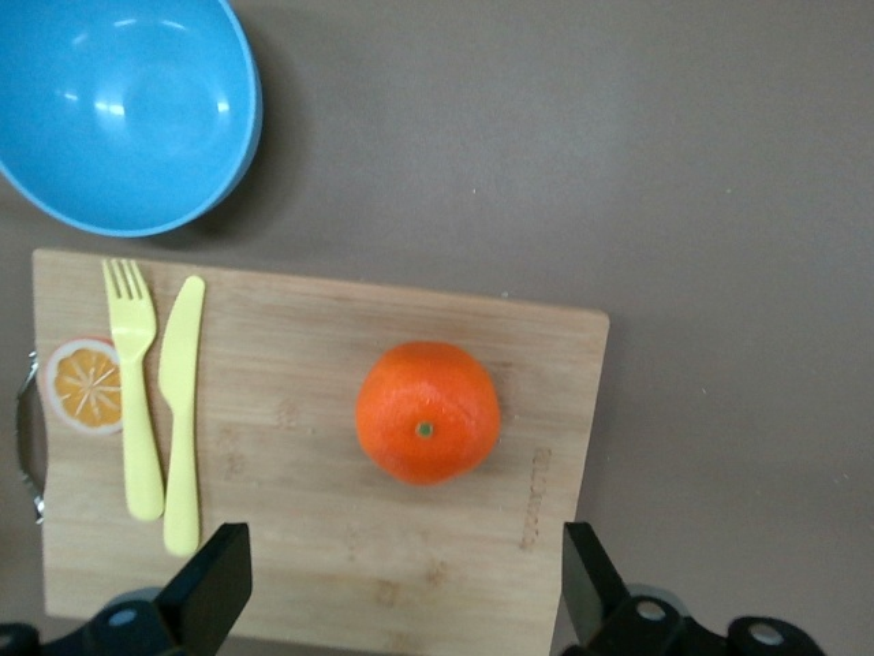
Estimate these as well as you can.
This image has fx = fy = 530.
[request] In the gripper's frame, where vertically is the small round orange-red orange compared with the gripper's line of pointing? No need to be exact.
[reply] up by 16 mm
[request] Exercise: find the lateral displacement from the fingertips to the small round orange-red orange. No need to be exact.
[reply] right by 3 mm
[request] I need the approach-axis distance from the fingertips to the small round orange-red orange. No need to be exact.
[reply] about 91 mm
